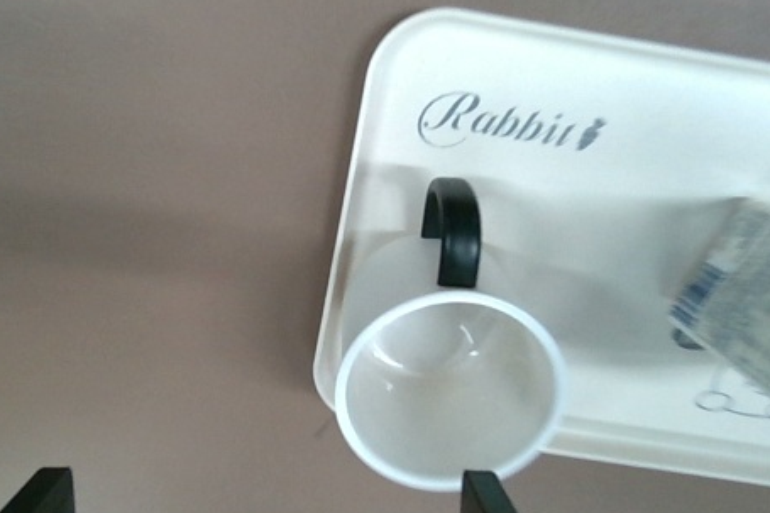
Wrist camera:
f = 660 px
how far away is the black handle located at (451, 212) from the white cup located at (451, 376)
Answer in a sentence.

The real-world distance between the white cup located at (451, 376) and the black handle located at (451, 212) is approximately 12.6 cm.

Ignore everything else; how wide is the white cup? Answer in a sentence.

The physical width of the white cup comes out to 8.9 cm.

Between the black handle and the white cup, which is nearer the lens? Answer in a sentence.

Of the white cup and the black handle, the camera is closer to the black handle.

